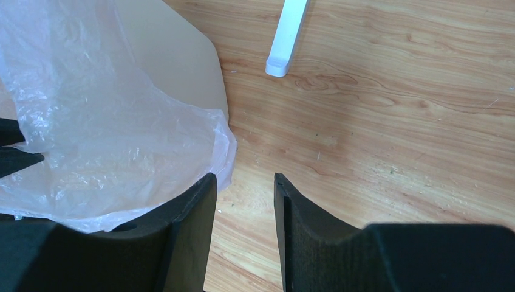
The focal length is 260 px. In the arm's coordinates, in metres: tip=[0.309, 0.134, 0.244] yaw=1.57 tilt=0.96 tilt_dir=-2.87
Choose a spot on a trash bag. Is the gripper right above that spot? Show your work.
Trash bag: at (129, 144)
Where the gripper would land: (309, 164)
Gap right in the image: about -0.088 m
Gap up in the image: about 0.021 m
Image right, in the arm's axes = (cos(yaw), sin(yaw)) = (cos(1.57), sin(1.57)) = (0.001, 1.000)
Image up, in the arm's axes = (-sin(yaw), cos(yaw)) = (-1.000, 0.001)
Move = gap right * image right + gap up * image up = -0.088 * (0.001, 1.000) + 0.021 * (-1.000, 0.001) = (-0.021, -0.088) m
Target = tip + move = (0.309, 0.134) + (-0.021, -0.088) = (0.288, 0.046) m
Distance to move = sqrt((-0.021)^2 + (-0.088)^2) = 0.090 m
Lined up (within 0.02 m)? 0.090 >= 0.02, so no
